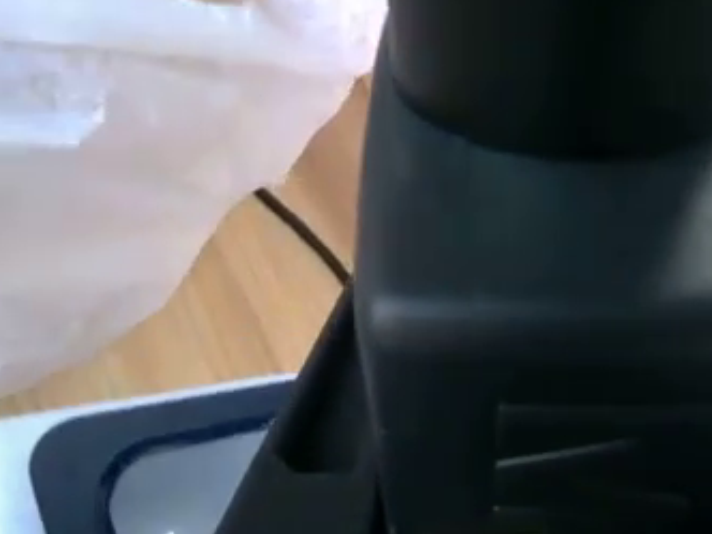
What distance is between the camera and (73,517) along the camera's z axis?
138 mm

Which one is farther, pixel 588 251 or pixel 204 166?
pixel 204 166

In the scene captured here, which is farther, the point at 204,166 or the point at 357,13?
the point at 357,13

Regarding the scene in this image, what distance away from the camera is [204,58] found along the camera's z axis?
0.174m

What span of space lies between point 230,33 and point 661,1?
149 millimetres

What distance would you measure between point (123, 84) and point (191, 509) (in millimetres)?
88

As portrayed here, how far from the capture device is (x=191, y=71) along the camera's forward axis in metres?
0.171

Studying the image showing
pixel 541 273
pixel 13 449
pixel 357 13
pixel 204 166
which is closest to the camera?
pixel 541 273

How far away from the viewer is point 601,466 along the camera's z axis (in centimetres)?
5.7

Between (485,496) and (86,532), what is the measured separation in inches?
3.99

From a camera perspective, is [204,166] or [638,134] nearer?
[638,134]

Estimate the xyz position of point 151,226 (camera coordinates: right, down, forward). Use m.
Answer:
(-0.048, -0.010, 0.181)

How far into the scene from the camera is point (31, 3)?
0.457 ft

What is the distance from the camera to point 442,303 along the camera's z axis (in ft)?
0.168

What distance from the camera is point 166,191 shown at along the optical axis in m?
0.180

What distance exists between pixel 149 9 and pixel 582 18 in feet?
0.427

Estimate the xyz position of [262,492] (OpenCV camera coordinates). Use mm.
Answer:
(-10, 25, 80)

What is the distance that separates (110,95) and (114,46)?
0.034 feet

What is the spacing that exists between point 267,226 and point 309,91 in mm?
113

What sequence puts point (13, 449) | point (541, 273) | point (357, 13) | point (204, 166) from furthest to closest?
point (357, 13)
point (204, 166)
point (13, 449)
point (541, 273)

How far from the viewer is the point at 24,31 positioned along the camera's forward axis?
5.44 inches

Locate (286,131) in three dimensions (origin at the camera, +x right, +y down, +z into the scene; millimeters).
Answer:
(-21, -43, 233)

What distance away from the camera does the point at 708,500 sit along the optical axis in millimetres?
59
